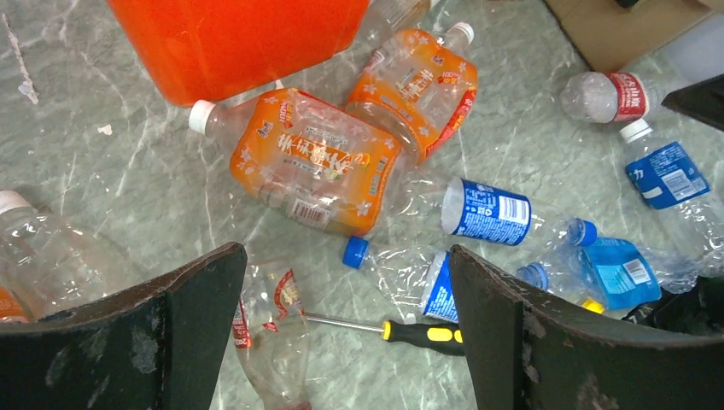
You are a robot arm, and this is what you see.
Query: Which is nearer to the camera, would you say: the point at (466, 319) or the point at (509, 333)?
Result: the point at (509, 333)
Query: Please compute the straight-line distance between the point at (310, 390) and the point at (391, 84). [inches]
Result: 12.1 in
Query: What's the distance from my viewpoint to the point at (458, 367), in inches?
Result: 14.8 in
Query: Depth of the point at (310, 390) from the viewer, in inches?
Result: 13.3 in
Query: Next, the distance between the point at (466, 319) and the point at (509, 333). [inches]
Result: 1.5 in
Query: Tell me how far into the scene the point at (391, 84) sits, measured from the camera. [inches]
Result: 14.8 in
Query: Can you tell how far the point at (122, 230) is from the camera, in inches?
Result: 13.2 in
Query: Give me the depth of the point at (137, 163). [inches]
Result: 14.0 in
